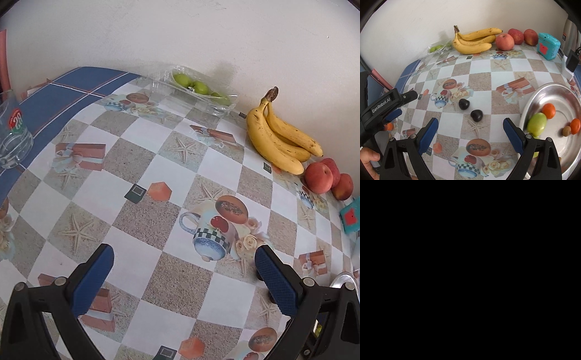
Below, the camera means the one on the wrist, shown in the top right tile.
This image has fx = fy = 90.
**Judging by depth only, is the spot at pixel (472,109) nearer to the viewer than the metal bowl located at (532,99)? (yes/no)**
no

**What is the depth value of the spot at pixel (409,154)? Tell me briefly.**
The distance from the camera to the spot at pixel (409,154) is 4.1 centimetres.

**Could you estimate how far the spot at pixel (483,155) is from the camera? Tell me briefly.**
From the lens, the spot at pixel (483,155) is about 14.1 centimetres away.

**what depth is the spot at pixel (473,47) at
Tell me briefly.**
The range from the camera to the spot at pixel (473,47) is 28.6 centimetres.

**So how far away from us is the spot at pixel (479,151) in this picture? Tell me briefly.**
The spot at pixel (479,151) has a depth from the camera of 14.9 centimetres.

**Tell me if the spot at pixel (538,72) is farther away than the spot at pixel (462,43). (yes/no)**
no

**What's the straight distance from the spot at pixel (479,151) over to the metal bowl located at (532,99)? Tell me briefly.**
Straight-line distance, the spot at pixel (479,151) to the metal bowl located at (532,99): 15.1 centimetres.

